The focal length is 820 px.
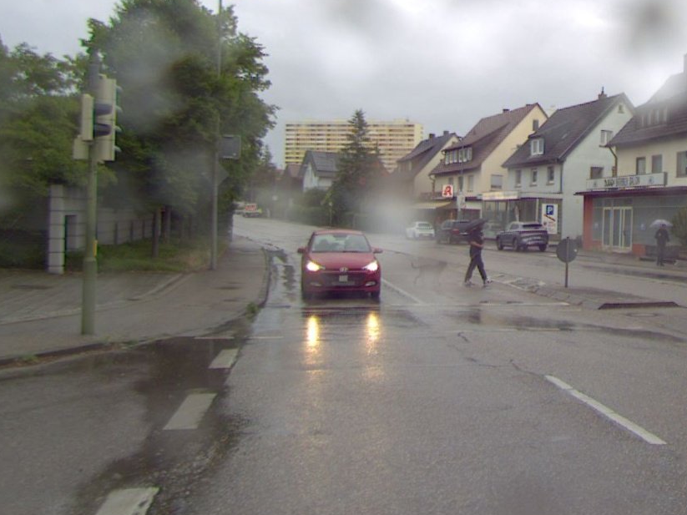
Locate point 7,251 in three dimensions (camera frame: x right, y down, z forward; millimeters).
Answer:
(-7838, -175, 21971)

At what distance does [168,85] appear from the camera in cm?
2475

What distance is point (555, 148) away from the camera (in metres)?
55.7

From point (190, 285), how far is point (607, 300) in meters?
8.54

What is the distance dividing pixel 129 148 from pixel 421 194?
55.6 meters

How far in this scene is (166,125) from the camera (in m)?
24.7

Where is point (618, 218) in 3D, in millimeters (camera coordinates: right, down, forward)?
(15023, -2025, 43157)

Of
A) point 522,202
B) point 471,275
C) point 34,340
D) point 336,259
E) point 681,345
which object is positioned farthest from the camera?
point 522,202

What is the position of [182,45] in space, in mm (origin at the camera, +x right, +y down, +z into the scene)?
(-4651, -6130, 25895)

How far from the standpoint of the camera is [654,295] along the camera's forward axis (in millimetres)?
15968

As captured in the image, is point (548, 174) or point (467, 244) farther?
point (548, 174)

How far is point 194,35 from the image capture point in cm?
2627

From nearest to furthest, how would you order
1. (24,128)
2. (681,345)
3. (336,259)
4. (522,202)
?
(681,345)
(336,259)
(24,128)
(522,202)

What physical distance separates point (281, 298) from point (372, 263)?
7.86ft

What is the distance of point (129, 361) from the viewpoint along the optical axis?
2528 centimetres

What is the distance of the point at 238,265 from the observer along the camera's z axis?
2456cm

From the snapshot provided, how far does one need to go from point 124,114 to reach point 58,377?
7.68 m

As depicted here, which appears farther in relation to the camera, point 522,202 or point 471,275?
point 522,202

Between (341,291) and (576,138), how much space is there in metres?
41.9

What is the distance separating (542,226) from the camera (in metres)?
55.7

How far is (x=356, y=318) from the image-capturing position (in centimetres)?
1842

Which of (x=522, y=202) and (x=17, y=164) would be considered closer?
(x=17, y=164)

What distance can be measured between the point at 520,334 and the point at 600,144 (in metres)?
48.8
